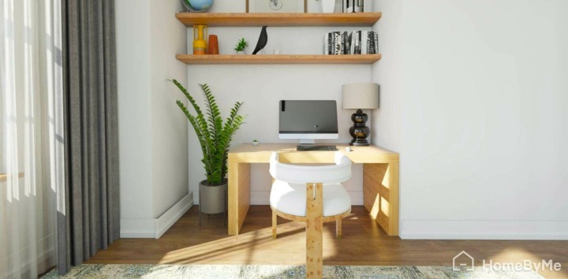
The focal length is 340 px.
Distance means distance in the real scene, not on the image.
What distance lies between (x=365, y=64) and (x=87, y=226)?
2789mm

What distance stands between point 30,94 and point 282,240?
1852 millimetres

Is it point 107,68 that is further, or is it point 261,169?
point 261,169

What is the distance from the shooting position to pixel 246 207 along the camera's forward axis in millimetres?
3242

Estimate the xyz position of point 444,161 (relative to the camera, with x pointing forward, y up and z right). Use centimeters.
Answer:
(259, -17, 123)

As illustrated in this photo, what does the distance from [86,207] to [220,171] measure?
1.10 meters

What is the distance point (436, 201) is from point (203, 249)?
5.88ft

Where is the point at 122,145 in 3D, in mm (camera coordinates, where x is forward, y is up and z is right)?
(2621, -46, -1250)

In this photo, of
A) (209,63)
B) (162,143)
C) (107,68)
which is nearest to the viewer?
(107,68)

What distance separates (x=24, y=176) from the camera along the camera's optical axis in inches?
71.2

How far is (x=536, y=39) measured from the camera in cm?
256

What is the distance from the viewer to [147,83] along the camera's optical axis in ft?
8.46

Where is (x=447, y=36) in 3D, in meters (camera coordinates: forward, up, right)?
(2.54, 0.77, 1.23)

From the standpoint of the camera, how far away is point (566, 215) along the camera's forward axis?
2613 mm

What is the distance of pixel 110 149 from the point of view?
240 cm

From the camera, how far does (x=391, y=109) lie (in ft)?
9.24

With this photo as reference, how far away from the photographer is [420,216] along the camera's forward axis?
262 centimetres

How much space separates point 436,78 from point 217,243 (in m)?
2.06

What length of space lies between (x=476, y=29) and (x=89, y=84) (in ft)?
9.04

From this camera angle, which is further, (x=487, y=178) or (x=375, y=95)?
(x=375, y=95)

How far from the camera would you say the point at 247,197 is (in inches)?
130

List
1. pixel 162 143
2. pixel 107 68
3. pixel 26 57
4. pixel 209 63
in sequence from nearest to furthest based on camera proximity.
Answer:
pixel 26 57, pixel 107 68, pixel 162 143, pixel 209 63

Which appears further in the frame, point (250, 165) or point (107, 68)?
point (250, 165)
